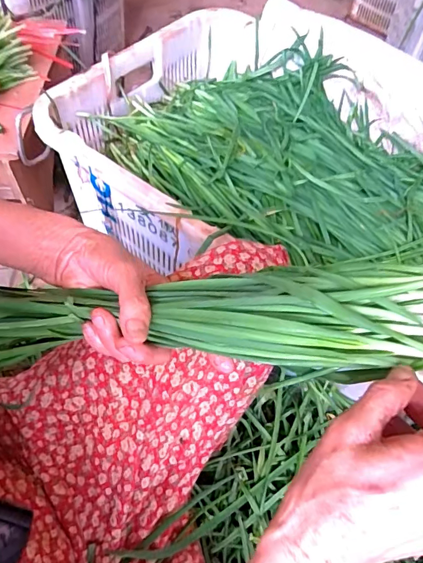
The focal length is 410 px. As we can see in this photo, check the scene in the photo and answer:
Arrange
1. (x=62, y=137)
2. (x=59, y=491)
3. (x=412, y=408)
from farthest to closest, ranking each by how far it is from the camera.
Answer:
(x=62, y=137), (x=59, y=491), (x=412, y=408)

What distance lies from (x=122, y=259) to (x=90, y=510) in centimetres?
27.1

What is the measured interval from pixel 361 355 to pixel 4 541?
10.91 inches

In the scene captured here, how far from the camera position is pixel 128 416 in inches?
15.17

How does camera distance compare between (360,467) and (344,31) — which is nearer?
(360,467)

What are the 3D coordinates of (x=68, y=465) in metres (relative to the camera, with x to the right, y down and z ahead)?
(-0.147, 0.190, 0.388)

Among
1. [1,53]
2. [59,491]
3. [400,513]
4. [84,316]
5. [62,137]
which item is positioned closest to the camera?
[400,513]

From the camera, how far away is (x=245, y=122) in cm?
78.6

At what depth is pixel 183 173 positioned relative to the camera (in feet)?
2.221

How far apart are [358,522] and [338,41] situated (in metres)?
0.763

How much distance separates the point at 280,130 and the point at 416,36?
58.5cm

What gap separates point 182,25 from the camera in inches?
31.84

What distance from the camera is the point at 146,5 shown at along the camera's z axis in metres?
1.703

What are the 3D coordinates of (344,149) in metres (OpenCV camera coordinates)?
(0.228, -0.221, 0.753)

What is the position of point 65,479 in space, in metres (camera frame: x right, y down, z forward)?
(-0.148, 0.202, 0.383)

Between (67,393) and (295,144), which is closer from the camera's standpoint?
(67,393)

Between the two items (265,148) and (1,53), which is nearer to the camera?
(265,148)

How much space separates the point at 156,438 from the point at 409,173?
64.6 centimetres

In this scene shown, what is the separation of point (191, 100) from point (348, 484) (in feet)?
2.566

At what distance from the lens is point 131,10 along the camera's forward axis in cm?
167.1

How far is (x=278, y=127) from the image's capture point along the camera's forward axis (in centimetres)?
75.6

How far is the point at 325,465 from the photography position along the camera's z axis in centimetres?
20.7

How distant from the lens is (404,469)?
0.627 ft
